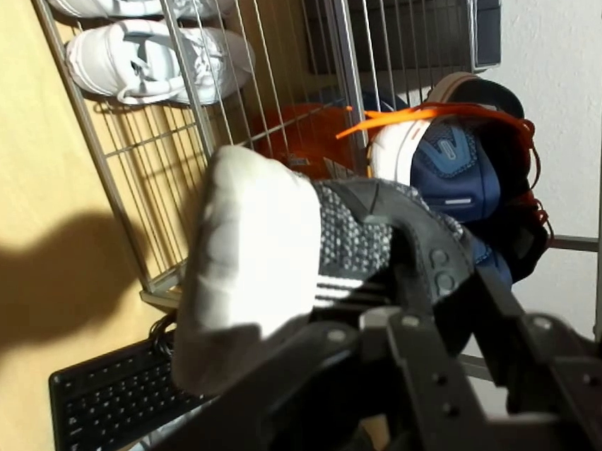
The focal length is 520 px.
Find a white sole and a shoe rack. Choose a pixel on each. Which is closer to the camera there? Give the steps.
White sole: pixel (250, 282), depth ≈ 15.3 cm
Shoe rack: pixel (152, 141), depth ≈ 75.9 cm
Compare the depths: 15.3 < 75.9
Closer: white sole
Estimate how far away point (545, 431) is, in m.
0.093
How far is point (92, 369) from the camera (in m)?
0.691
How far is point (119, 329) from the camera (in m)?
0.739
